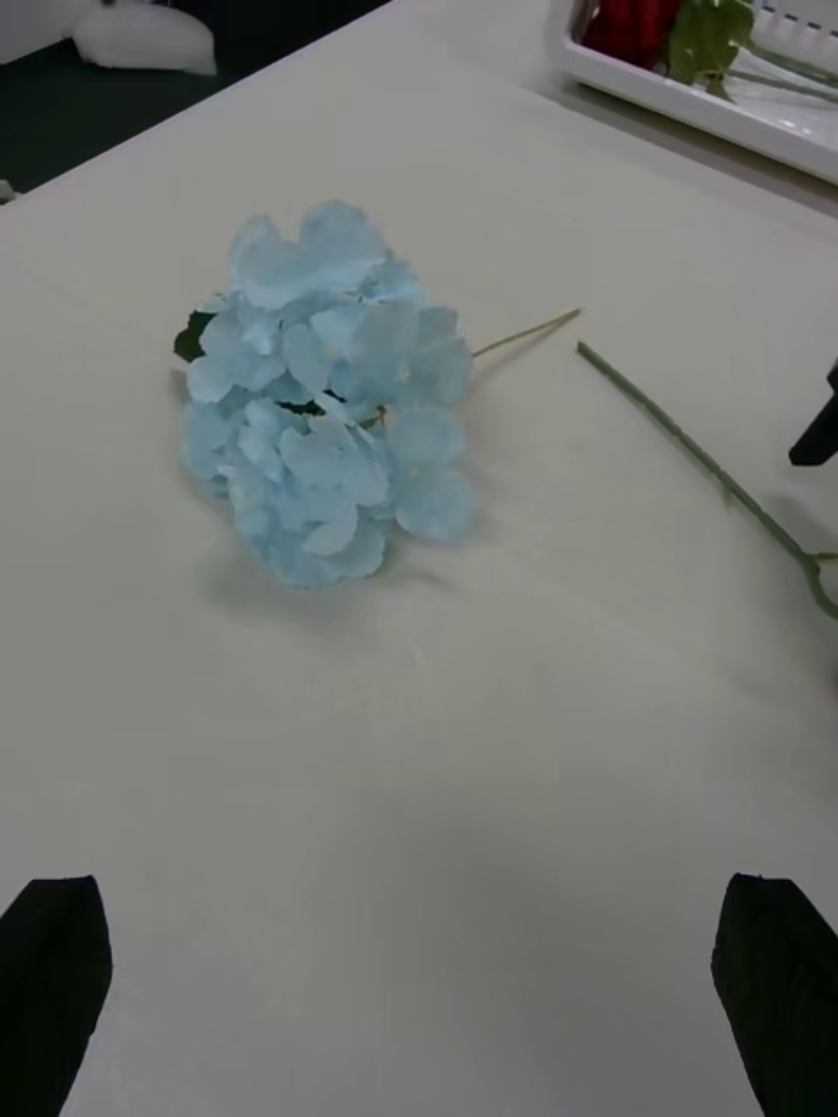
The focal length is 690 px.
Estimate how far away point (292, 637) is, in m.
0.32
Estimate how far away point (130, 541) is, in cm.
33.8
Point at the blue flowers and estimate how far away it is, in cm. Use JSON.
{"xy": [323, 419], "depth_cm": 28.1}
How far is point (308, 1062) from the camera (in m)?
0.24
